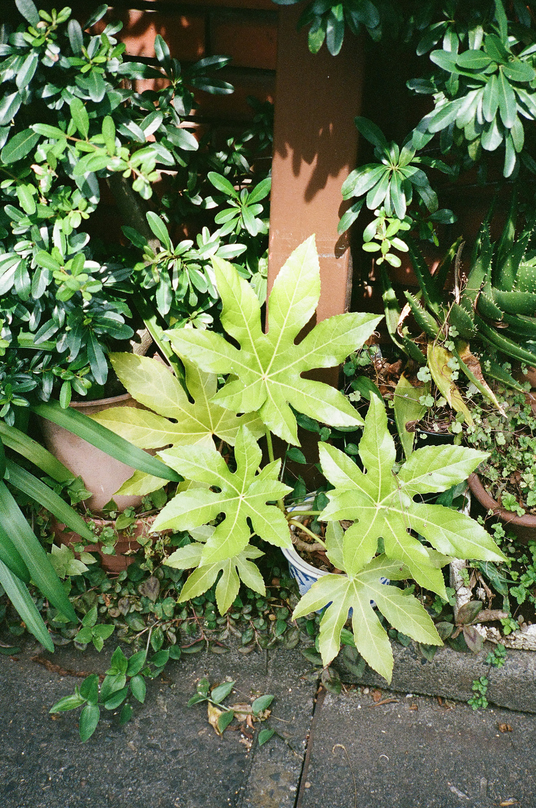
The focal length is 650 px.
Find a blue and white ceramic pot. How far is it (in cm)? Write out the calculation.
Location: (302, 565)
Endpoints: (290, 507), (314, 582)
Size in pixels = √((314 - 290)² + (582 - 507)²) = 79 px
Real size ≈ 12.6 cm
Depth = focal length · real size / size in pixels = 650 · 12.6 / 79 = 103.7 cm
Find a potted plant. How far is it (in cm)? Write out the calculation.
Location: (352, 486)
Endpoints: (213, 260), (391, 667)
Size in pixels = √((391 - 213)² + (667 - 260)²) = 444 px
Real size ≈ 61.8 cm
Depth = focal length · real size / size in pixels = 650 · 61.8 / 444 = 90.5 cm
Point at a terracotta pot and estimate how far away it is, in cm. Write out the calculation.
Location: (91, 456)
Endpoints: (70, 403), (120, 510)
Size in pixels = √((120 - 70)² + (510 - 403)²) = 118 px
Real size ≈ 20.3 cm
Depth = focal length · real size / size in pixels = 650 · 20.3 / 118 = 111.8 cm
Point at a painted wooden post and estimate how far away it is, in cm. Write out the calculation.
Location: (314, 158)
Endpoints: (301, 9), (330, 380)
Size in pixels = √((330 - 301)² + (380 - 9)²) = 372 px
Real size ≈ 55.1 cm
Depth = focal length · real size / size in pixels = 650 · 55.1 / 372 = 96.3 cm
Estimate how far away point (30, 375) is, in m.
1.000
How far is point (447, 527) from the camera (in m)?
0.875
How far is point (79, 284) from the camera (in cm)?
88.2
